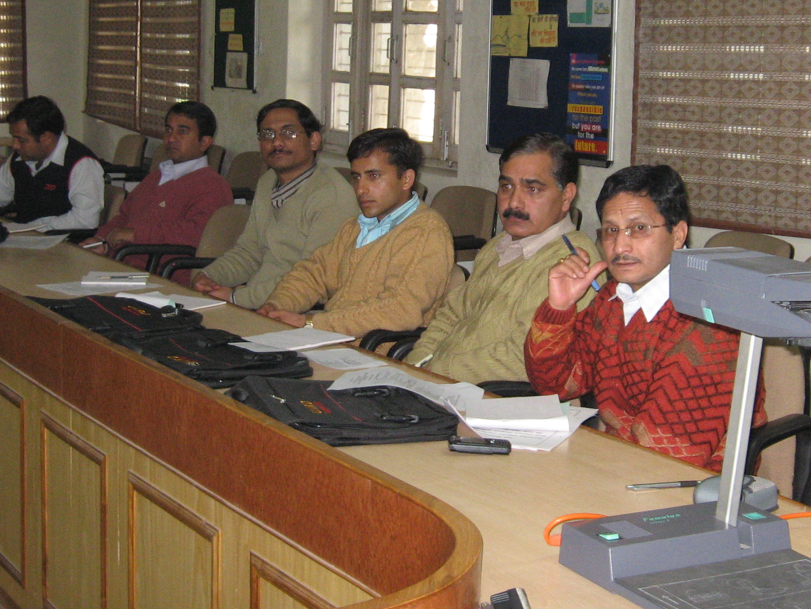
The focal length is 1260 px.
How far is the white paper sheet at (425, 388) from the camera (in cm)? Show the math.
Opposite edges: (342, 374), (480, 401)
Real span ≈ 29.7 cm
Span in the image = sqrt((480 - 342)^2 + (401 - 374)^2) = 141 px
Distance = focal length * real span / span in the image = 1260 * 29.7 / 141 = 265.4 cm
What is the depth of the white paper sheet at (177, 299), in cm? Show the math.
Opposite edges: (116, 294), (224, 305)
Real span ≈ 32.1 cm
Span in the image = sqrt((224 - 116)^2 + (305 - 294)^2) = 109 px
Distance = focal length * real span / span in the image = 1260 * 32.1 / 109 = 371.1 cm
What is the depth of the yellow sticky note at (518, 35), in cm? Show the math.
Opposite edges: (519, 13), (517, 56)
Real span ≈ 19.6 cm
Span in the image = sqrt((519 - 517)^2 + (56 - 13)^2) = 43 px
Distance = focal length * real span / span in the image = 1260 * 19.6 / 43 = 574.3 cm
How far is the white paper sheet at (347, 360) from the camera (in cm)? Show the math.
Opposite edges: (311, 361), (382, 361)
Real span ≈ 16.8 cm
Span in the image = 382 - 311 = 71 px
Distance = focal length * real span / span in the image = 1260 * 16.8 / 71 = 298.1 cm
